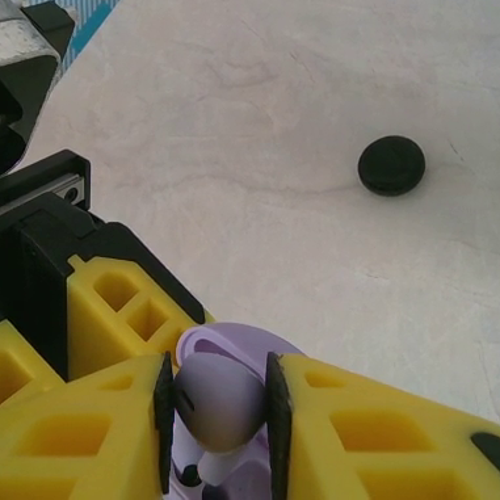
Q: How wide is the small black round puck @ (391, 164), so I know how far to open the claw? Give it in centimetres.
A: About 4.8 cm.
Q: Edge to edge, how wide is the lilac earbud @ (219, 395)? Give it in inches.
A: About 0.6 in.
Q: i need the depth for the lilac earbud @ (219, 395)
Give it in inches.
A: About 3.4 in.
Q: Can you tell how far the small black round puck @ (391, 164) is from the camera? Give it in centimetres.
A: About 38.7 cm.
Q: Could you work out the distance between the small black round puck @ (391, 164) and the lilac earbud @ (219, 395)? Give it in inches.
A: About 13.1 in.
